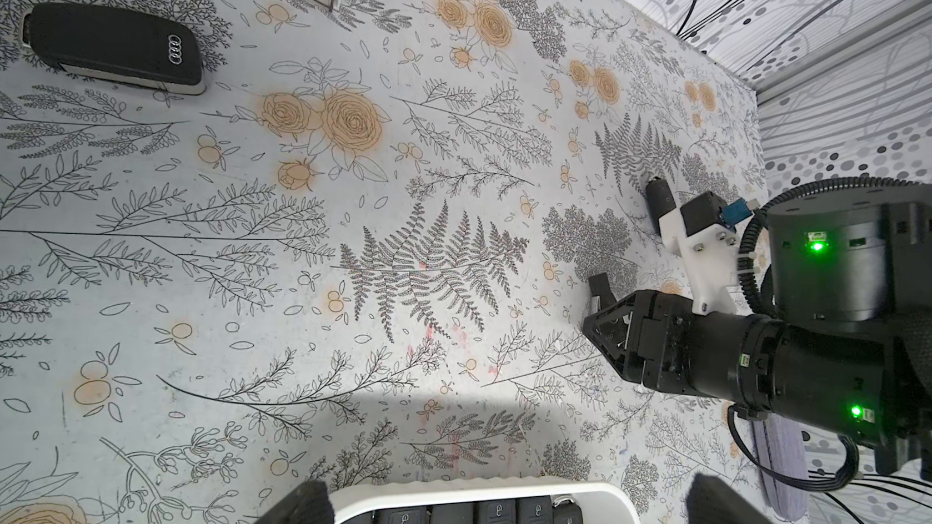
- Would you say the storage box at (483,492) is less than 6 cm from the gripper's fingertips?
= Nope
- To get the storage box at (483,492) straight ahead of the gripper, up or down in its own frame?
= Down
